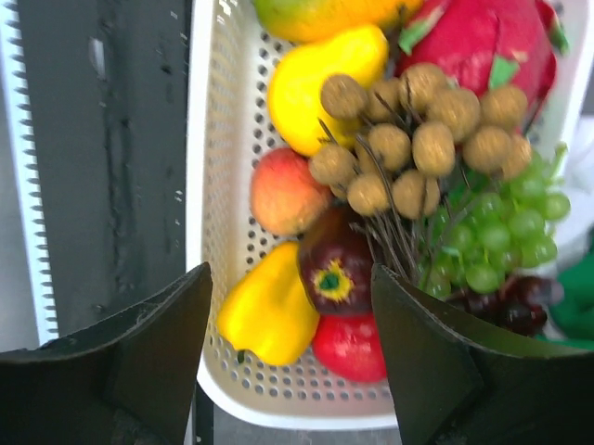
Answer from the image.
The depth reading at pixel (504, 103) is nineteen centimetres.
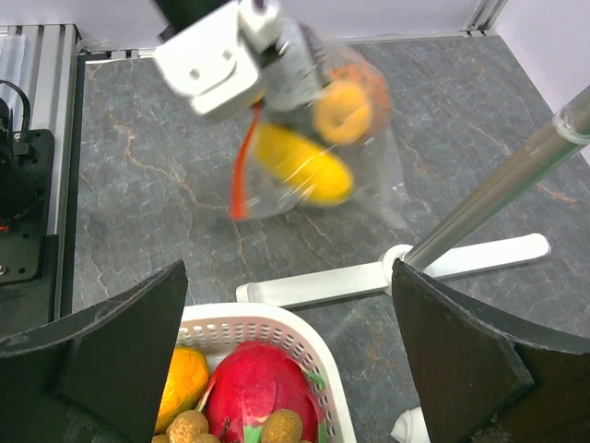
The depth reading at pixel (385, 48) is sixty centimetres.
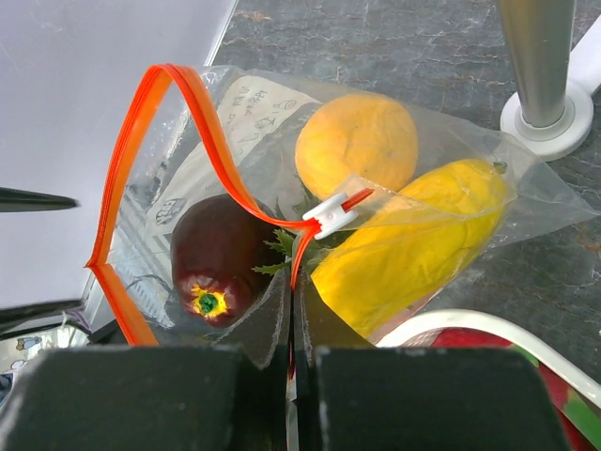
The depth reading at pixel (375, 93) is thirty-seven centimetres.
